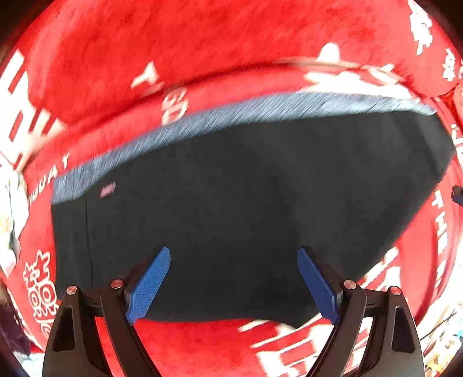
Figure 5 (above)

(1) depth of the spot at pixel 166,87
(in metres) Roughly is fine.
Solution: 0.18 metres from the camera.
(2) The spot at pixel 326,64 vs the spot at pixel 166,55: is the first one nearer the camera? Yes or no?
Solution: No
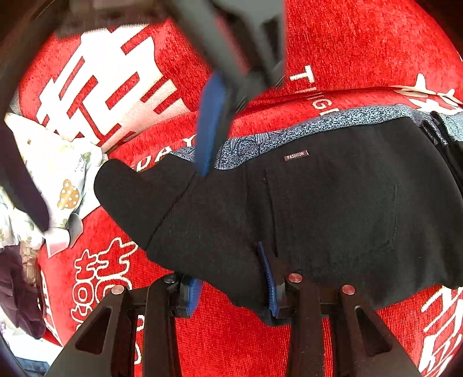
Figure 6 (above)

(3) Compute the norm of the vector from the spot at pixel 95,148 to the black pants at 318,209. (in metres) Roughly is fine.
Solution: Roughly 0.39 metres.
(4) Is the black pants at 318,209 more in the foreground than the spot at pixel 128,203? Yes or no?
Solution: No
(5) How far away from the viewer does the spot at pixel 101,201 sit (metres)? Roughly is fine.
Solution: 0.07 metres, roughly.
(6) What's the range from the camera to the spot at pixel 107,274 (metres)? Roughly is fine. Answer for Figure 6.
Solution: Maybe 0.19 metres.
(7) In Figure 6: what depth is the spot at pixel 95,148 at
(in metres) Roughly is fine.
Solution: The spot at pixel 95,148 sits about 0.27 metres away.
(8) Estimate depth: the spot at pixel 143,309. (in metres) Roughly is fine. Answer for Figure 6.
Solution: Approximately 0.06 metres.
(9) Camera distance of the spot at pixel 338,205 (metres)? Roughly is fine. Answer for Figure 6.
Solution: I'd say 0.16 metres.
